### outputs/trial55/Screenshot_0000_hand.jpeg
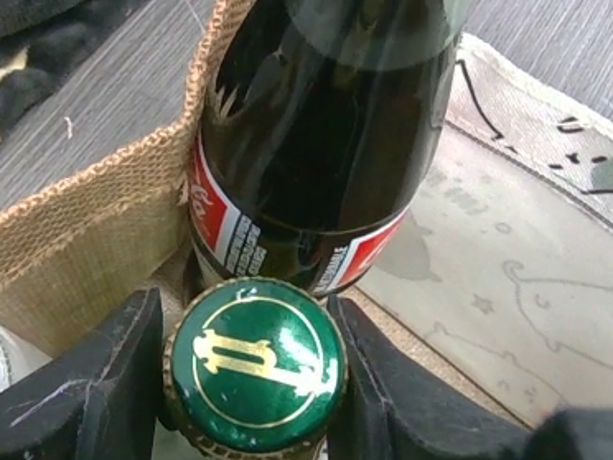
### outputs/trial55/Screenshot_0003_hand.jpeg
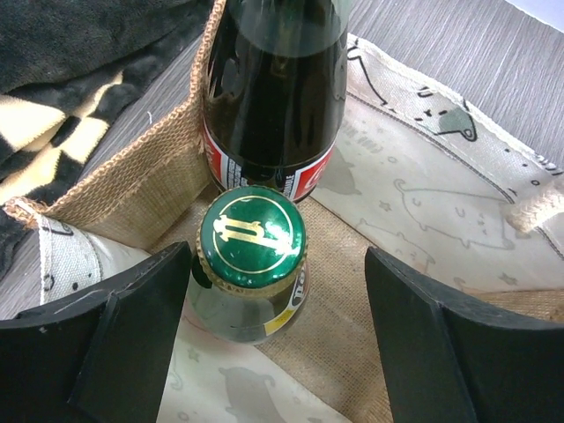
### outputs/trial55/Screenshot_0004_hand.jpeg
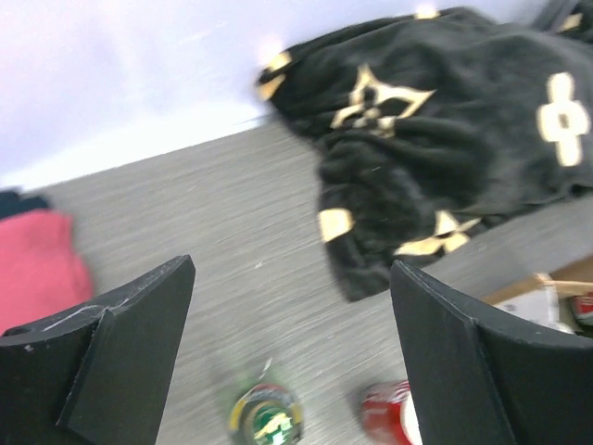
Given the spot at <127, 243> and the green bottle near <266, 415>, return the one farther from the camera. the spot at <127, 243>
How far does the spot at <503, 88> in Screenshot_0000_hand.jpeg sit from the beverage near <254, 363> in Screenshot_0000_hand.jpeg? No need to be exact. 10 cm
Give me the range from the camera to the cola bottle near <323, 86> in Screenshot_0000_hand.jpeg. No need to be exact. 11 cm
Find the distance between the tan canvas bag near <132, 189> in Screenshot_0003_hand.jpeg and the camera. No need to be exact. 15 cm
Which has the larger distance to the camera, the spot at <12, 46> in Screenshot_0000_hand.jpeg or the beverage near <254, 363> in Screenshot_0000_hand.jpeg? the spot at <12, 46> in Screenshot_0000_hand.jpeg
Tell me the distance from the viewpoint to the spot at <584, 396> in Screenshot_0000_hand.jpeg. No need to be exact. 24 cm
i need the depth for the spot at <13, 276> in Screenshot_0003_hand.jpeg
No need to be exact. 24 cm
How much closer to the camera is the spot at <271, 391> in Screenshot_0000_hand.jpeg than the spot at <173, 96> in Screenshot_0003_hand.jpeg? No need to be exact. 20 cm
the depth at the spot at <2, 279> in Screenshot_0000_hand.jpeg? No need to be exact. 14 cm
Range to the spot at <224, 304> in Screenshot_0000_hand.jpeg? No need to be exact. 10 cm
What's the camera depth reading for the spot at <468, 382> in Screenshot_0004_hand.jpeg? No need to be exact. 8 cm
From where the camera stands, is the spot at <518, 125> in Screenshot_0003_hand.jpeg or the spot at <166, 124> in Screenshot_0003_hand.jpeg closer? the spot at <166, 124> in Screenshot_0003_hand.jpeg
